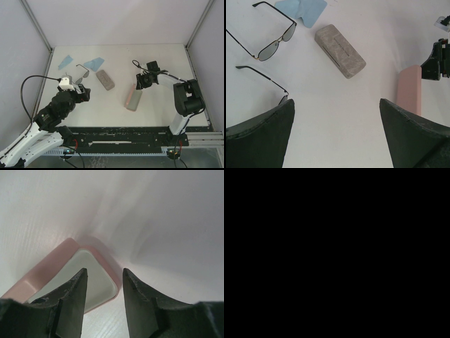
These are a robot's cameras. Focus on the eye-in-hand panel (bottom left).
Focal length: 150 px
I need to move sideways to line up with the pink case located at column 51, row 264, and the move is 4 centimetres left.
